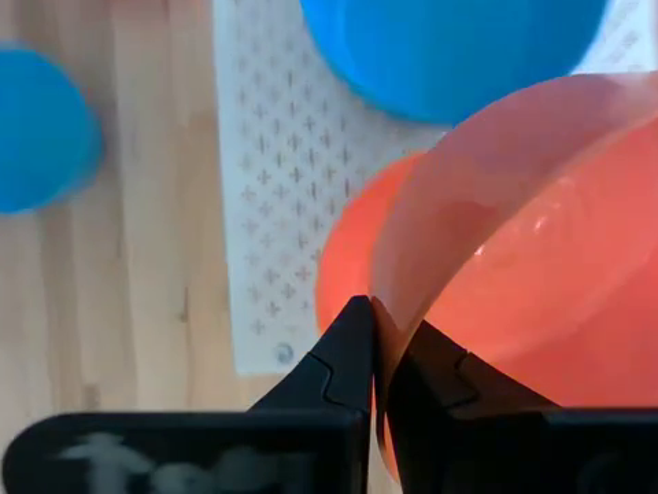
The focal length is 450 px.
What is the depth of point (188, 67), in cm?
35.4
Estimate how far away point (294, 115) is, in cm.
21.9
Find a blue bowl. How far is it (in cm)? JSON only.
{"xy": [432, 55], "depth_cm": 20.7}
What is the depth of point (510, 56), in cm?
19.9
